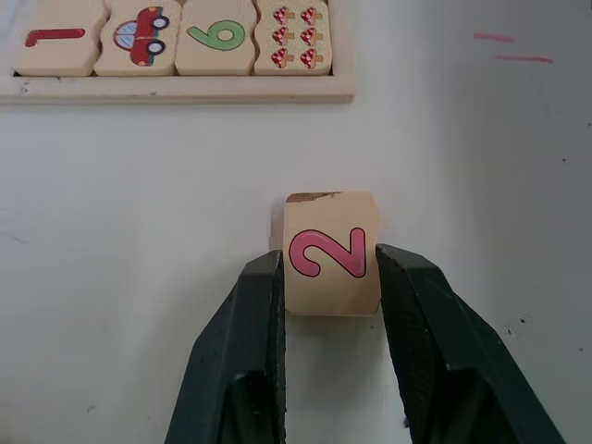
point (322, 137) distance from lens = 121 millimeters
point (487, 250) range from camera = 108 millimeters
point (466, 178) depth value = 117 millimeters
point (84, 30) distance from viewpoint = 129 millimeters
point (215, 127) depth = 121 millimeters
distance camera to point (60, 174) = 114 millimeters
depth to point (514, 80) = 133 millimeters
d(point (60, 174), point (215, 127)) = 51 millimeters
